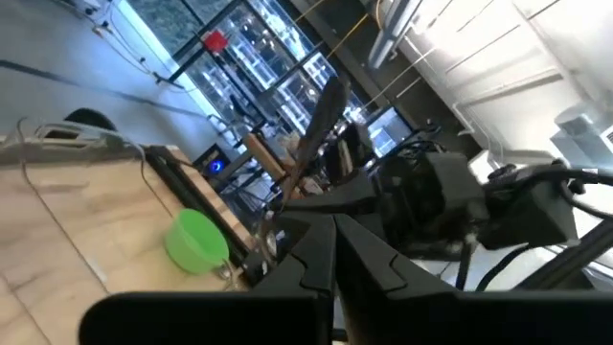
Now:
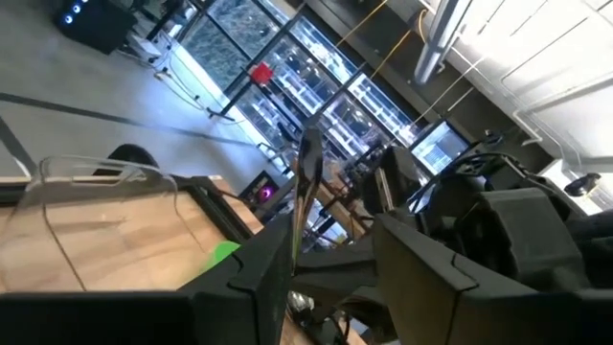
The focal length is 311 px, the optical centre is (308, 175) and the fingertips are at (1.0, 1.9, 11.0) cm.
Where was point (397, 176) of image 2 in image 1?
[356, 147]
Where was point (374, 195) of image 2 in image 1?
[333, 163]
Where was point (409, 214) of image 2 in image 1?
[367, 175]
